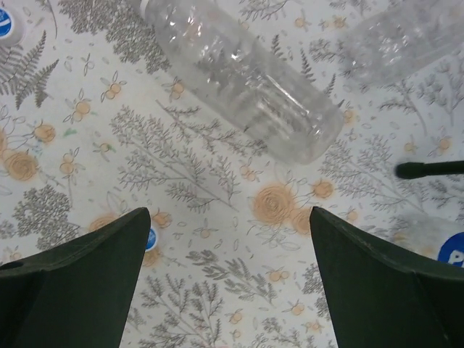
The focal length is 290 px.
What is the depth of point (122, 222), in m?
0.118
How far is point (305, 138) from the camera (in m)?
0.297
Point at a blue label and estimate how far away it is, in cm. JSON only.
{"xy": [452, 251], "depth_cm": 24.1}
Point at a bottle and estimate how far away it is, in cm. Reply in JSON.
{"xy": [220, 61], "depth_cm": 28.3}
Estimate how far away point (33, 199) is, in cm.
27.7
